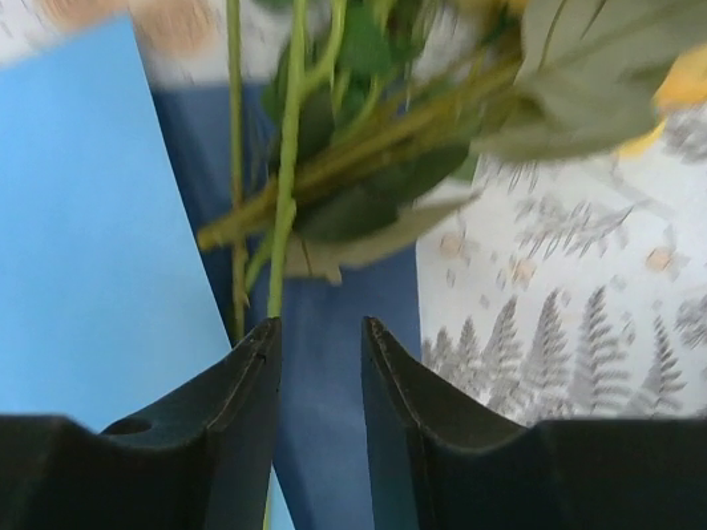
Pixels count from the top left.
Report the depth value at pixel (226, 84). It's about 21.1 centimetres away.
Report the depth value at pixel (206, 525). It's about 6.0 centimetres away.
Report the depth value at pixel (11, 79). It's about 19.8 centimetres away.
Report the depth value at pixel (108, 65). It's about 19.1 centimetres away.
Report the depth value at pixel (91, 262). It's about 20.5 centimetres away.
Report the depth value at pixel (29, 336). It's about 22.1 centimetres away.
